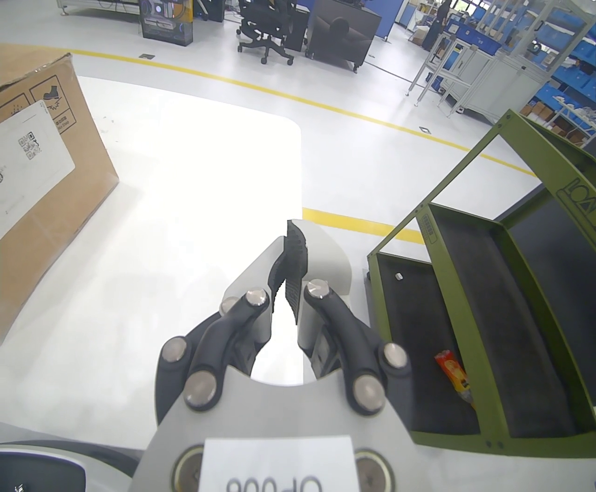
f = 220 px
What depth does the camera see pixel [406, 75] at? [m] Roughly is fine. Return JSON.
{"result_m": 3.5}
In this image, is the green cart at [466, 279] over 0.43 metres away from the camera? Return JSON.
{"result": true}
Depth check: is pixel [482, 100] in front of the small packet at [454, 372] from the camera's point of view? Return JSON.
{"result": false}
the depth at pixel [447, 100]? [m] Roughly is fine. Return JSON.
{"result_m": 3.2}
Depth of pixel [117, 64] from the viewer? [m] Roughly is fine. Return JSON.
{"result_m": 1.7}
